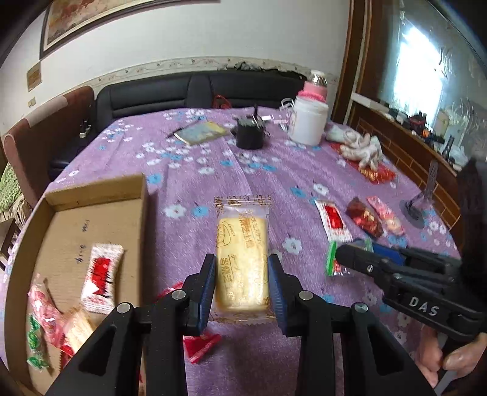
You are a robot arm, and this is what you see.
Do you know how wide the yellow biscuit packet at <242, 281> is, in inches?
around 1.3 in
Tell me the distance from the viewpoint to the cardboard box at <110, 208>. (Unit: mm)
around 219 mm
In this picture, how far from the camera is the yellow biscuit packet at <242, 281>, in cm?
around 11.0 cm
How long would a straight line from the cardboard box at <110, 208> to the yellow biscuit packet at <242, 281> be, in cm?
around 22.0 cm
